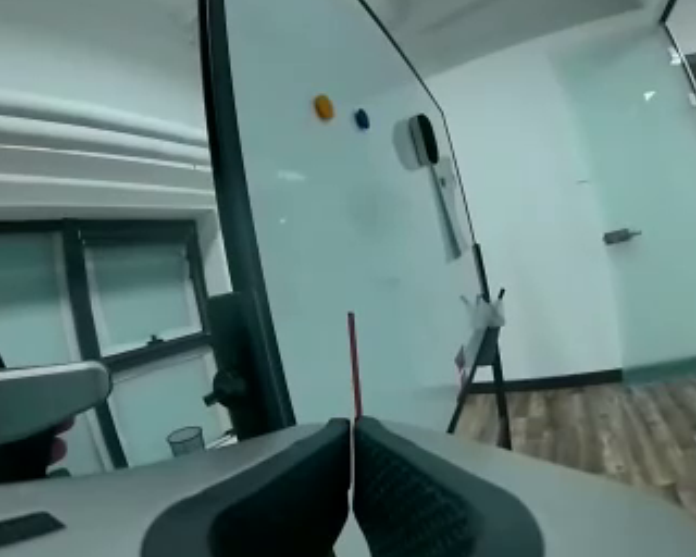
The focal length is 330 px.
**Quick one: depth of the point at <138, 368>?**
about 196.6 centimeters

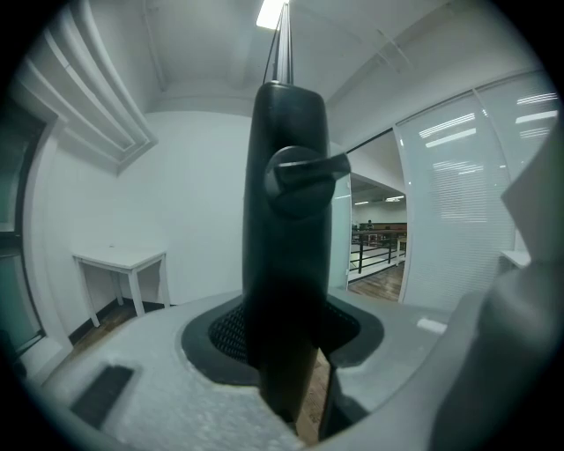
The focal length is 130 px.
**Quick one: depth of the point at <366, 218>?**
about 355.3 centimeters

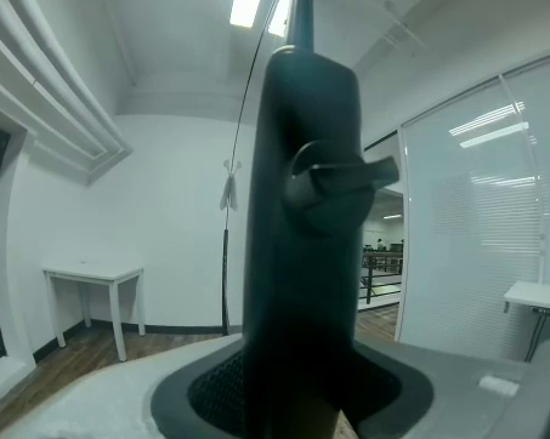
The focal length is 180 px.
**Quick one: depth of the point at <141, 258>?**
about 177.2 centimeters

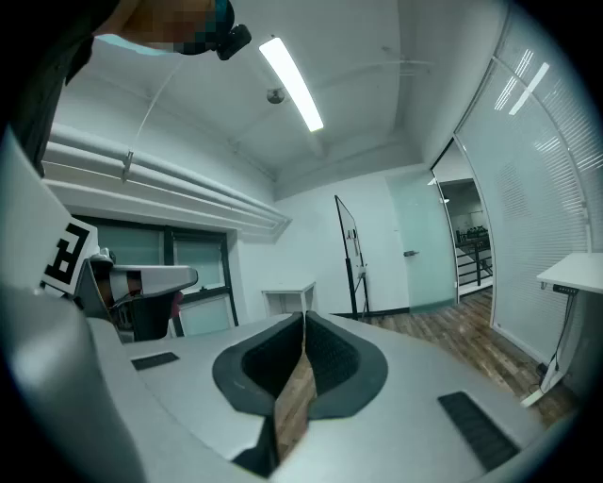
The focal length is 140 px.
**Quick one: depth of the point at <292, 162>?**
about 308.1 centimeters

